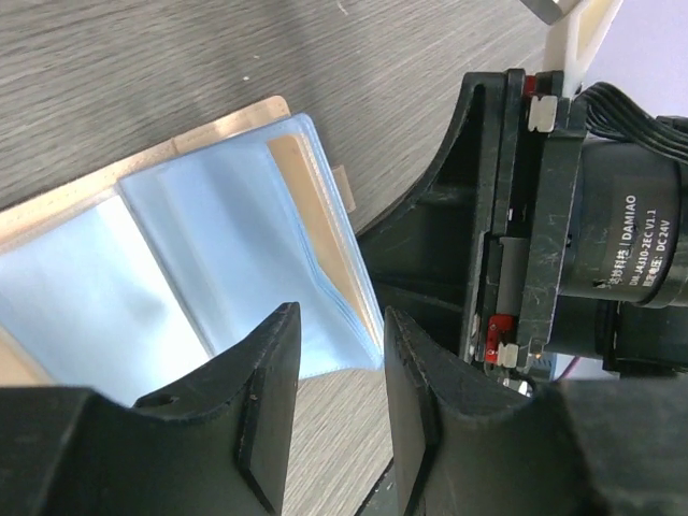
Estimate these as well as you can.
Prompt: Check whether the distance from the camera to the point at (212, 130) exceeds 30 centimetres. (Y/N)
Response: N

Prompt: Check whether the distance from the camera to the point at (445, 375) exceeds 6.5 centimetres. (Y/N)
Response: Y

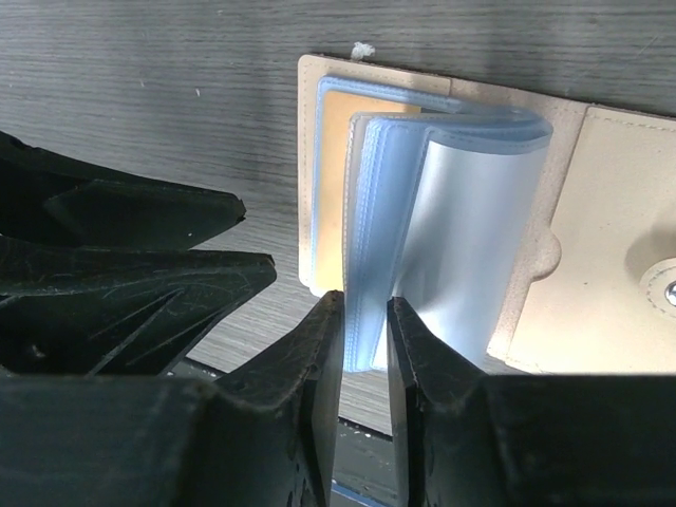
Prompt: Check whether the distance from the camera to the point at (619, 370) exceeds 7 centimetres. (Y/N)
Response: Y

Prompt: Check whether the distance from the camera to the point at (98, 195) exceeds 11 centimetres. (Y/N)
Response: Y

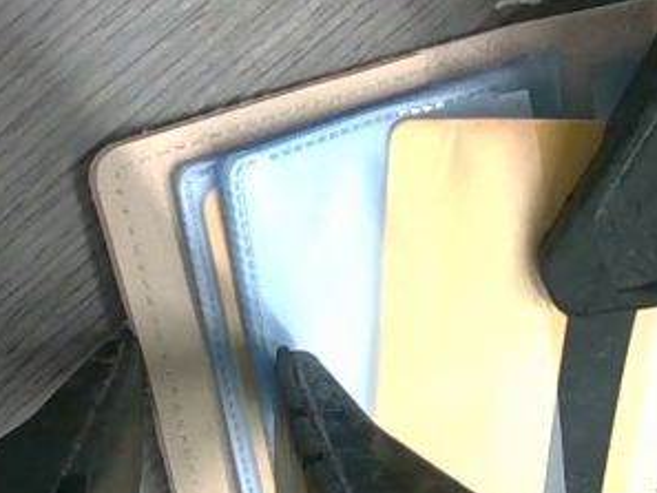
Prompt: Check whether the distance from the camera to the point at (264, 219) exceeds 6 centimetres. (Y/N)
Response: Y

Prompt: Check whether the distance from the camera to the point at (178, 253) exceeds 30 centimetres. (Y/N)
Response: N

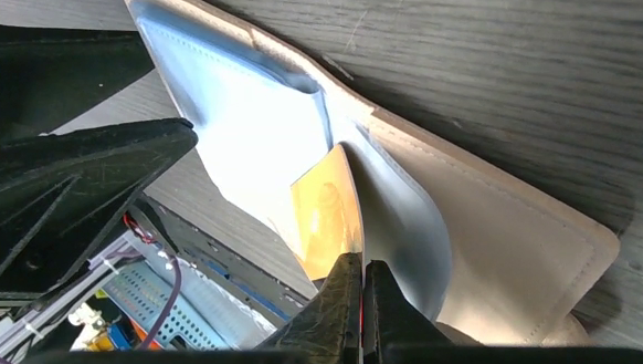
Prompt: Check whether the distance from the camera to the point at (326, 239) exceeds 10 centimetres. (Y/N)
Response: Y

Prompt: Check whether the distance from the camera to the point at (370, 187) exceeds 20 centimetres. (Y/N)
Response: N

